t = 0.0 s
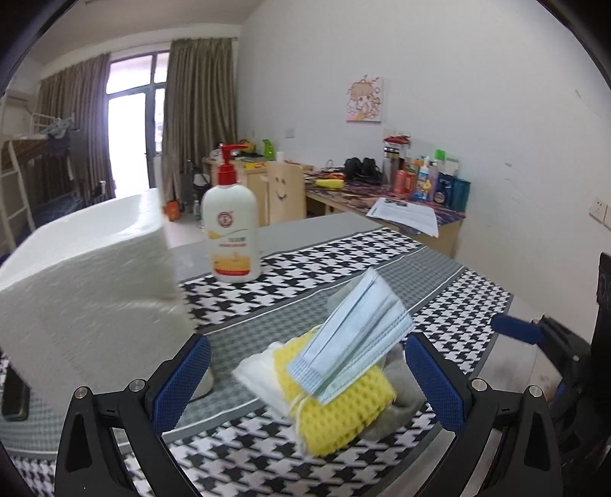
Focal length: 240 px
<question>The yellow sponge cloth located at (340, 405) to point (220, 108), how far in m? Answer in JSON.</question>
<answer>{"value_m": 3.769}</answer>
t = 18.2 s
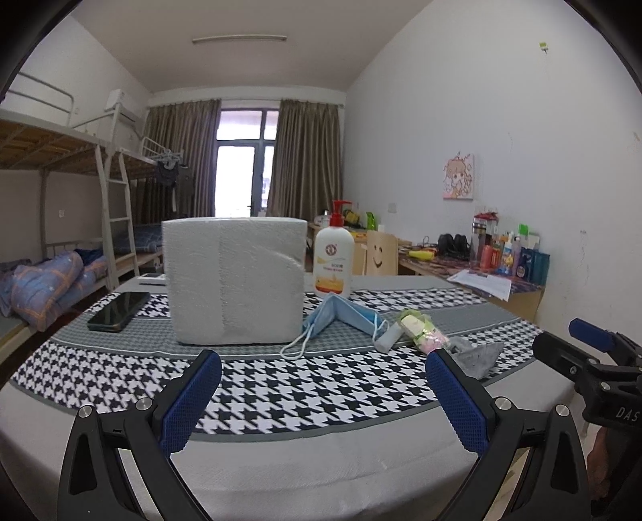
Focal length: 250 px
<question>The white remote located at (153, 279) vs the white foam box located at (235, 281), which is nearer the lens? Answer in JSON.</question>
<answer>{"value": "white foam box"}</answer>
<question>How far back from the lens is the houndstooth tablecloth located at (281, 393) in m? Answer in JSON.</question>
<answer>{"value_m": 0.228}</answer>
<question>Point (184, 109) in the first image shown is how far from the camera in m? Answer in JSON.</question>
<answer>{"value_m": 2.429}</answer>
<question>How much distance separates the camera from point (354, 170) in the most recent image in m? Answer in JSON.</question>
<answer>{"value_m": 3.189}</answer>
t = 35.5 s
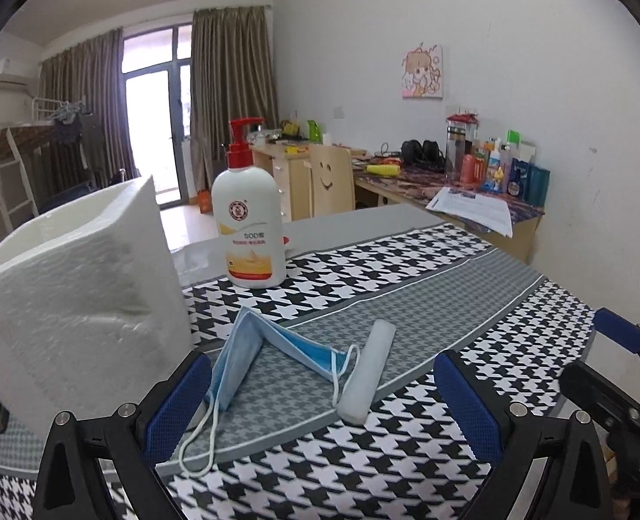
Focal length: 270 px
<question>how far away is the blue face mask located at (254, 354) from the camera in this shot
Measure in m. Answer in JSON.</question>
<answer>{"value_m": 0.226}</answer>
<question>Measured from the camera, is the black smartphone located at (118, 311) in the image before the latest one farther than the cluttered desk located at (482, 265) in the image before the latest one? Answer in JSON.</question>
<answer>{"value": false}</answer>
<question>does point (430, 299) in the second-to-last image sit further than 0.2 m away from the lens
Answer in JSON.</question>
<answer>{"value": true}</answer>
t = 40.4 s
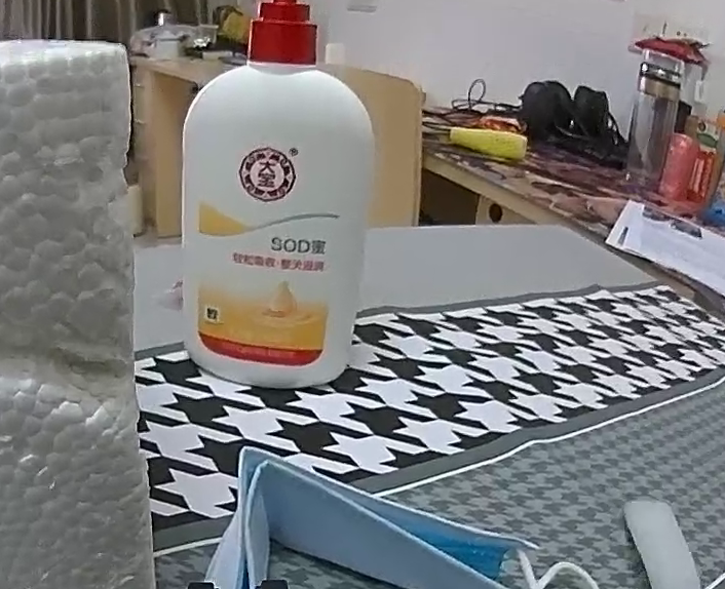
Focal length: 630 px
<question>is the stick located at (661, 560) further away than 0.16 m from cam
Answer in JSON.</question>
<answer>{"value": true}</answer>
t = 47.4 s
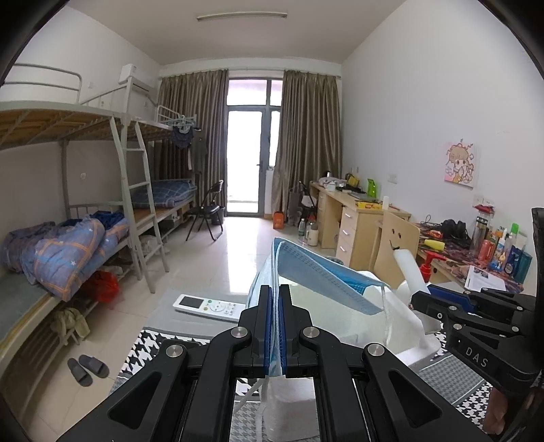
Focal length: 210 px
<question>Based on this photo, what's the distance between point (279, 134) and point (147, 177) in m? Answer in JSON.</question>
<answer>{"value_m": 2.391}</answer>
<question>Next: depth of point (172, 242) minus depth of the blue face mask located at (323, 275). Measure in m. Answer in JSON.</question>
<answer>{"value_m": 2.401}</answer>
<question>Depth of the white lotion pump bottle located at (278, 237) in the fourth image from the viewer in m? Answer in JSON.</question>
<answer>{"value_m": 0.258}</answer>
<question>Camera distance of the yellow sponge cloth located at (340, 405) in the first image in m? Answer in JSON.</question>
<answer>{"value_m": 0.129}</answer>
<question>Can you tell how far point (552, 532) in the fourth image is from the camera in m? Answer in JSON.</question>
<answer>{"value_m": 0.231}</answer>
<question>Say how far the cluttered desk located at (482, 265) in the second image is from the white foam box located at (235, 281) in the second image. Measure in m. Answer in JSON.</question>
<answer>{"value_m": 1.162}</answer>
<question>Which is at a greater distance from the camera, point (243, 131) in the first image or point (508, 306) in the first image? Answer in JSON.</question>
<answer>{"value": "point (243, 131) in the first image"}</answer>
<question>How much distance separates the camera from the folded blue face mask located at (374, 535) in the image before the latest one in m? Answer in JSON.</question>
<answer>{"value_m": 0.182}</answer>
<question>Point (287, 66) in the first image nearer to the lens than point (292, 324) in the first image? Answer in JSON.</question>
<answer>{"value": false}</answer>
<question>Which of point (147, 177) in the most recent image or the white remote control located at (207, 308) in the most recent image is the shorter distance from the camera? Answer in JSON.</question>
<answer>{"value": "white remote control located at (207, 308) in the most recent image"}</answer>
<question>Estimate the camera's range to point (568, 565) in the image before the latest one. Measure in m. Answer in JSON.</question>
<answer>{"value_m": 0.213}</answer>
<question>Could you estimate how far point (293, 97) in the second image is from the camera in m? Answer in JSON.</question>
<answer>{"value_m": 3.202}</answer>
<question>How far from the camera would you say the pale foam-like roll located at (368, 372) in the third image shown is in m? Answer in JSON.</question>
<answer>{"value_m": 0.203}</answer>
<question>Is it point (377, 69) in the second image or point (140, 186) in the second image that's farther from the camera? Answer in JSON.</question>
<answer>{"value": "point (140, 186) in the second image"}</answer>
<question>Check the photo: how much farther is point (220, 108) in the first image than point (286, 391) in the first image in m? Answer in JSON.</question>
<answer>{"value_m": 2.563}</answer>
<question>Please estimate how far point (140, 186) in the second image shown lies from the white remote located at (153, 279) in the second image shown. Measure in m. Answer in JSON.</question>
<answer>{"value_m": 3.829}</answer>
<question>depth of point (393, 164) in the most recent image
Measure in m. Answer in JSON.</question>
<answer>{"value_m": 1.834}</answer>
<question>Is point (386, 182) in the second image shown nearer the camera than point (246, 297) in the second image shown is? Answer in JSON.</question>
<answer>{"value": false}</answer>
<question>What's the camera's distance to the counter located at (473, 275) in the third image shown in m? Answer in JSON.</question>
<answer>{"value_m": 0.342}</answer>
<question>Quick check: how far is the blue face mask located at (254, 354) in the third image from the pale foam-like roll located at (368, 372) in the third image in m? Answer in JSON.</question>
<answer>{"value_m": 0.101}</answer>
